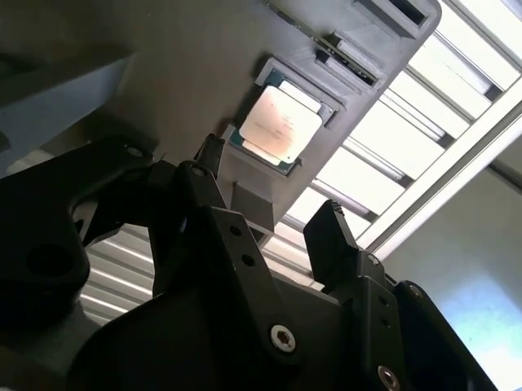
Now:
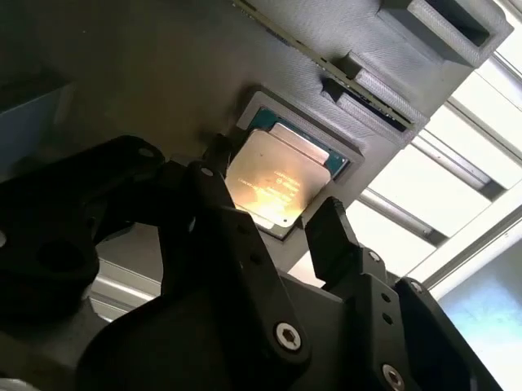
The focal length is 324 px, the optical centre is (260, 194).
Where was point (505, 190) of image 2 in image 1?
[455, 140]
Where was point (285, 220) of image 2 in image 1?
[288, 157]
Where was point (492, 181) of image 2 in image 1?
[446, 134]
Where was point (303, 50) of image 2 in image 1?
[302, 28]
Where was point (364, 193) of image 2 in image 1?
[347, 142]
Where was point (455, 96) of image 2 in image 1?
[412, 65]
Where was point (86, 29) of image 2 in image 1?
[151, 13]
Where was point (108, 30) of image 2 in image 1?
[166, 14]
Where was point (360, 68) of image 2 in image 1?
[341, 39]
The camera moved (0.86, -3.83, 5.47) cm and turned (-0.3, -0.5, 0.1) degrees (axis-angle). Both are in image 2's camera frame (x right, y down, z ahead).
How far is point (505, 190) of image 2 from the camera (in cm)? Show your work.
In image 1: (455, 140)
Lens distortion: small
Without the rotation = (455, 140) rotated by (0.3, 0.5, -0.1) degrees = (459, 138)
Shift in y = 138 - 190 = -52 px
Pixels from centre = 138 - 194 = -56 px
Depth = (focal length * move down - pixels from centre * move ahead) / shift = (324 * (-3.83) - (-56) * 5.47) / (-52) = (-1240.92 - (-306.32)) / (-52) = -934.6 / (-52) = 18.0 cm
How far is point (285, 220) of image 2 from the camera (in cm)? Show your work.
In image 1: (288, 157)
Lens distortion: small
Without the rotation = (288, 157) rotated by (0.3, 0.5, -0.1) degrees = (291, 155)
Shift in y = 155 - 220 = -65 px
Pixels from centre = 155 - 194 = -39 px
Depth = (focal length * move down - pixels from centre * move ahead) / shift = (324 * (-3.83) - (-39) * 5.47) / (-65) = (-1240.92 - (-213.33)) / (-65) = -1027.59 / (-65) = 15.8 cm
